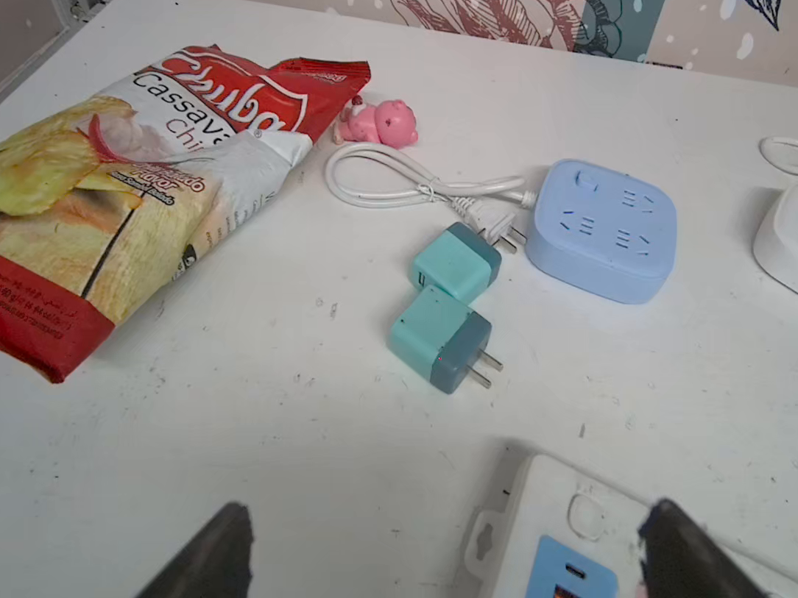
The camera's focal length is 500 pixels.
How much lateral travel brings the tool tip in line with the pink toy?
0.041 metres left

whats the distance gripper tips -> the plug seen at 440,333
0.179 metres

In this picture, how far from the camera is the pink toy?
0.387 metres

